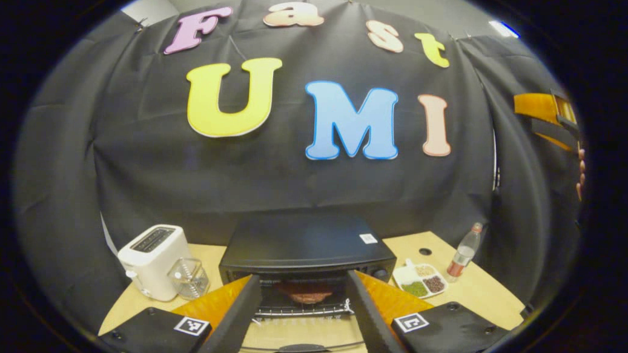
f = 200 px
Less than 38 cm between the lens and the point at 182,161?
Nope.
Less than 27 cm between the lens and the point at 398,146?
Nope.
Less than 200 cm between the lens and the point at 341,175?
Yep.
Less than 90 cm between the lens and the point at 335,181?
Yep.
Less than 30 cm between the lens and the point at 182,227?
Nope.
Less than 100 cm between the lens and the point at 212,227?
Yep.
